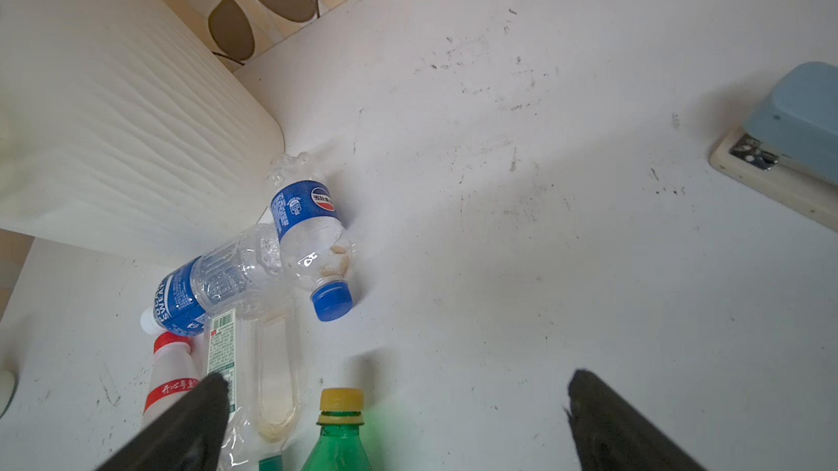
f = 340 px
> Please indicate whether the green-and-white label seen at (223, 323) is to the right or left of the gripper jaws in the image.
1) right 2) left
2)
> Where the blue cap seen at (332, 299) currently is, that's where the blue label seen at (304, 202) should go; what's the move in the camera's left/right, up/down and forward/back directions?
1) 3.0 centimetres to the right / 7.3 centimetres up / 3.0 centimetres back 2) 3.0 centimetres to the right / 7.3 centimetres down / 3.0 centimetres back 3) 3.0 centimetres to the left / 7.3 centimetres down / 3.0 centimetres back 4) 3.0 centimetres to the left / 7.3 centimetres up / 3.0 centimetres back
2)
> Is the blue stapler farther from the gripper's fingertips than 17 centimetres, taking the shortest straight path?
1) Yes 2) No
1)
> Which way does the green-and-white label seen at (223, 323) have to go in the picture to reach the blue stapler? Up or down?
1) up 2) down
1)
